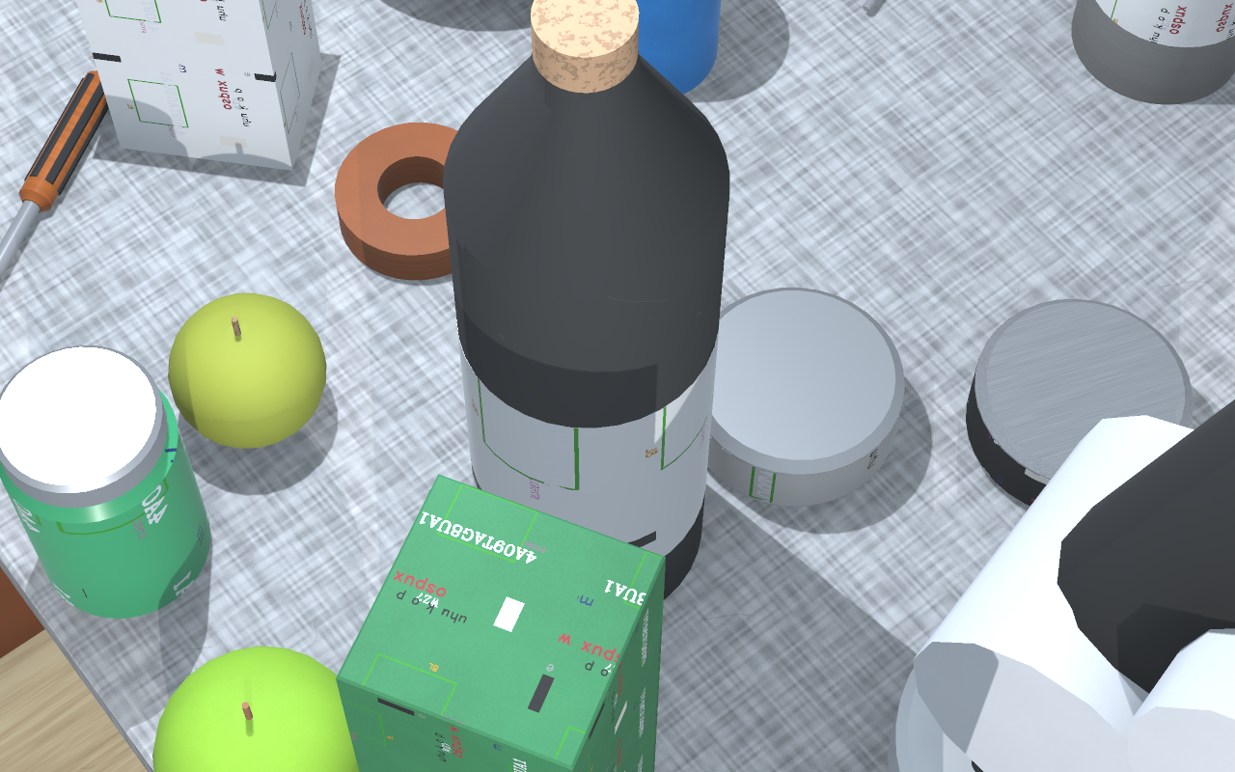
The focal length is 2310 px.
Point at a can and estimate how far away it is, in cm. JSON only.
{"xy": [1066, 387], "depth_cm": 89.9}
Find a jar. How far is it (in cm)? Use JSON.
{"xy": [102, 482], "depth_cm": 79.7}
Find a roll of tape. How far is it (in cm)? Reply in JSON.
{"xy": [371, 186], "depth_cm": 96.4}
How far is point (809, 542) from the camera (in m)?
0.903
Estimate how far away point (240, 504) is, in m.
0.911
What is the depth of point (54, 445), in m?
0.803
